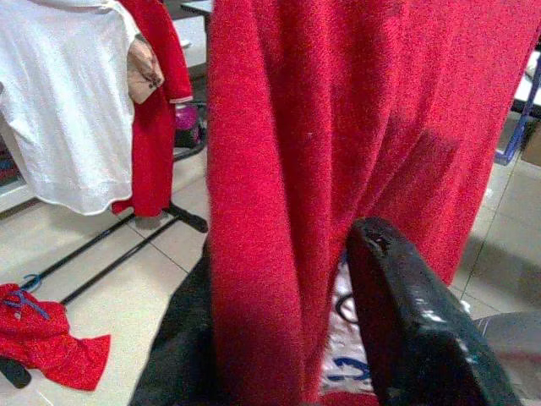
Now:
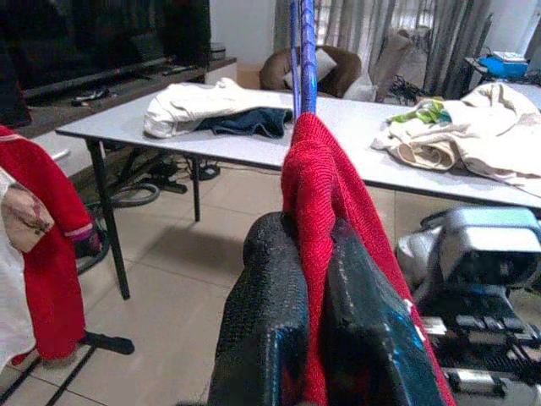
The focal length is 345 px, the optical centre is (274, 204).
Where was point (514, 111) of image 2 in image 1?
out of view
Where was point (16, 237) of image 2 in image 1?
[134, 87]
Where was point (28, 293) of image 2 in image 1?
[133, 146]
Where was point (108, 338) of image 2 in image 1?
[189, 214]
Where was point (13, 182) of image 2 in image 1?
[139, 33]
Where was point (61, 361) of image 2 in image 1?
[148, 222]
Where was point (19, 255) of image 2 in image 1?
[132, 107]
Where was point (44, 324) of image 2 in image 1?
[141, 179]
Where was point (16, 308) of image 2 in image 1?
[123, 154]
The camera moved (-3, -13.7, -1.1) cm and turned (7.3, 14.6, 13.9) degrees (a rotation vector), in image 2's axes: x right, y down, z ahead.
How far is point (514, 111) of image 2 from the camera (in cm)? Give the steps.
In image 1: out of view, so can't triangulate
Estimated depth: about 79.7 cm
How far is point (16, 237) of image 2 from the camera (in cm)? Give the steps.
In image 1: (134, 87)
Lens distortion: small
Without the rotation = (134, 87) rotated by (-7.3, -14.6, -13.9) degrees = (1, 172)
Shift in y = 172 - 237 = -65 px
Pixels from centre = 172 - 204 = -32 px
Depth = (focal length * move down - pixels from centre * move ahead) / shift = (345 * (-13.7) - (-32) * (-1.1)) / (-65) = (-4726.5 - 35.2) / (-65) = -4761.7 / (-65) = 73.3 cm
